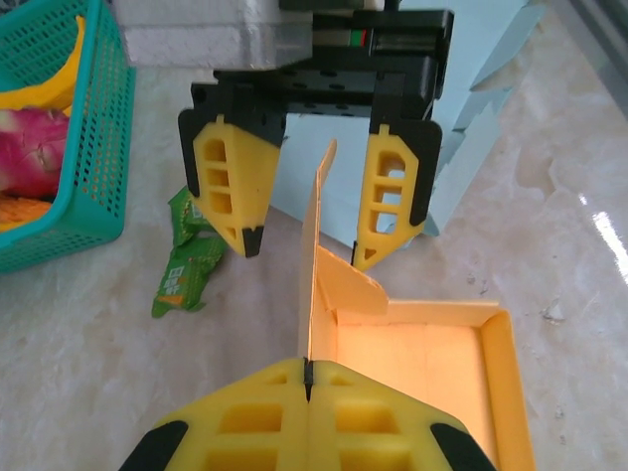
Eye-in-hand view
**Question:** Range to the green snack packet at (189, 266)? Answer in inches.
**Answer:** 14.2 in

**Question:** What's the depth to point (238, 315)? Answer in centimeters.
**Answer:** 35.0 cm

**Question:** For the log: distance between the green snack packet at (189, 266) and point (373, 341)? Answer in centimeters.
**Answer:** 18.5 cm

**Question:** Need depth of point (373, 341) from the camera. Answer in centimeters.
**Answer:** 27.5 cm

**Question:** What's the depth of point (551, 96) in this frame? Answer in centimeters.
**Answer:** 32.4 cm

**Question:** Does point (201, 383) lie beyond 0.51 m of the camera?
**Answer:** no

